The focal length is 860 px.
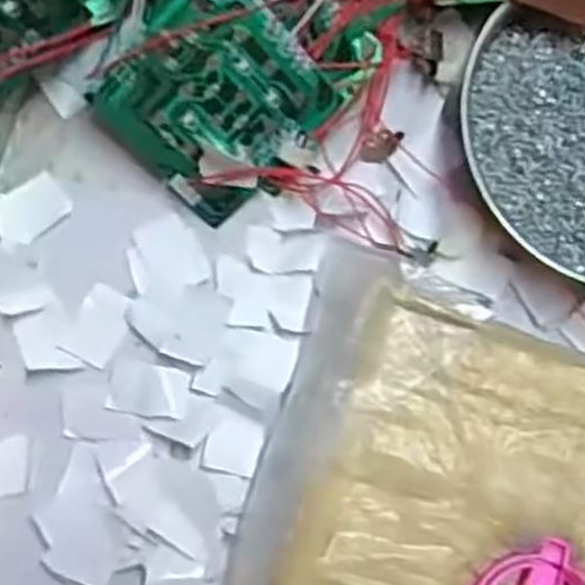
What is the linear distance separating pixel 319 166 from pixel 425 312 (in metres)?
0.075

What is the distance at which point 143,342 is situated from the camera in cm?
34.8

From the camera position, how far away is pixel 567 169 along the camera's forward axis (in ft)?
1.166

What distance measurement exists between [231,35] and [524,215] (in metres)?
0.131

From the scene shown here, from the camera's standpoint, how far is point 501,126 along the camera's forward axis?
13.95 inches

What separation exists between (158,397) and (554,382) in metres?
0.154

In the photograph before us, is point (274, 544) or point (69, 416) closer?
point (274, 544)

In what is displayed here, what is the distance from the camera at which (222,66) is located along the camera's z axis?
0.347m

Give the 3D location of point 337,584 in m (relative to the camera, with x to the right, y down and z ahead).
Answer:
(0.016, 0.106, 0.303)

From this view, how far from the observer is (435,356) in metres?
0.323

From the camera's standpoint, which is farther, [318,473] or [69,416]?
[69,416]

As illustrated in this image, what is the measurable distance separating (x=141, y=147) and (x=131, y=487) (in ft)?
0.431

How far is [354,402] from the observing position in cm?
31.7

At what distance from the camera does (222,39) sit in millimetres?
344

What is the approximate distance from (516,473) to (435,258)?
9.4cm

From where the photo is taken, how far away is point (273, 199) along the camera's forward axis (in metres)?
0.365

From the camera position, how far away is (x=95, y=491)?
0.332 metres

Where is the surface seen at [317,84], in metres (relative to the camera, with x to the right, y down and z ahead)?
(0.011, -0.079, 0.350)

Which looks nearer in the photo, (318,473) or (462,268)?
(318,473)

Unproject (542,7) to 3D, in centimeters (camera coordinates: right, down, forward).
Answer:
(10.1, -11.3, 36.0)

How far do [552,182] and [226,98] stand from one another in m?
0.133
